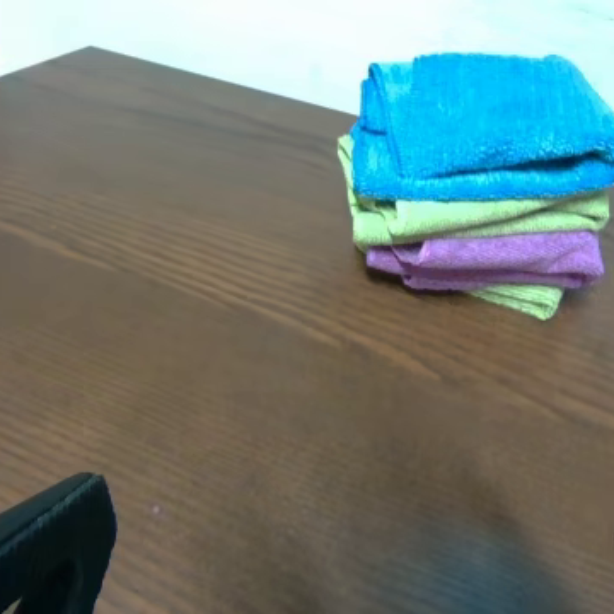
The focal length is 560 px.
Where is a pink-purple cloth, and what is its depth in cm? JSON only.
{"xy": [551, 258], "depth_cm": 34.7}
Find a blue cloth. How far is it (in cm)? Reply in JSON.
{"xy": [483, 127], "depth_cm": 32.4}
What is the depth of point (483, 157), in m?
0.317
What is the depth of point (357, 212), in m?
0.348
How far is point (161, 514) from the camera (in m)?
0.245
